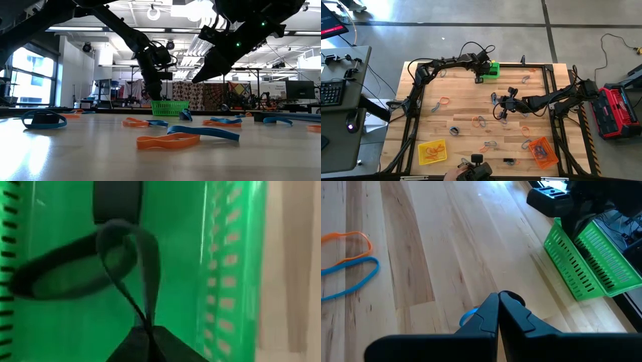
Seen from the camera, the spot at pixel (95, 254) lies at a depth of 14.0 centimeters.
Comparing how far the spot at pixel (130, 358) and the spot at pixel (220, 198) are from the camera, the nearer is the spot at pixel (130, 358).
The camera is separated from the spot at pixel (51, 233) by 14.5 centimeters.
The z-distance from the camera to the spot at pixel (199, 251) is 14.0 centimeters.
